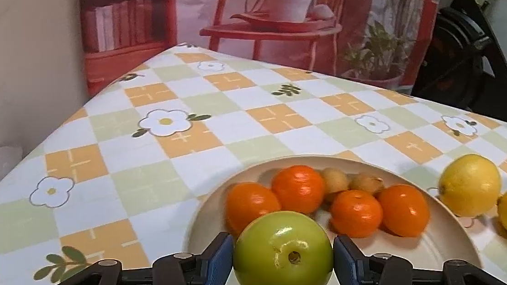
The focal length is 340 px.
Does a 0.6 inches opening suffice to grasp the orange seen at (355, 210) across its width?
A: Yes
B: No

B

what is distance of the orange seen at (355, 210) to the camera
A: 2 inches
B: 6 inches
C: 9 inches
D: 4 inches

C

Can you tell me which is farther away, the green fruit seen at (284, 255) or the exercise bike?
A: the exercise bike
B: the green fruit

A

